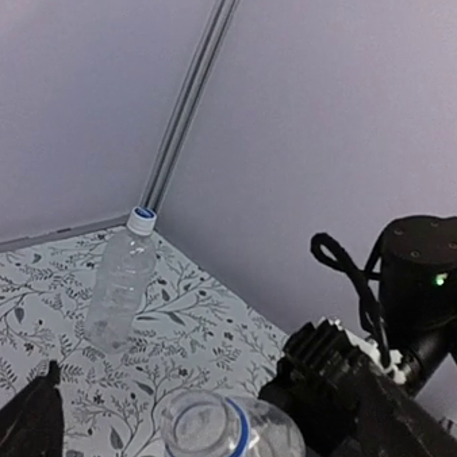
(1) Would the bottle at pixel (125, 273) be too wide for fingers opened to 30 mm?
Solution: yes
(2) Would the bottle have to shift to the right or to the left to be centred horizontally in the shot?
Solution: right
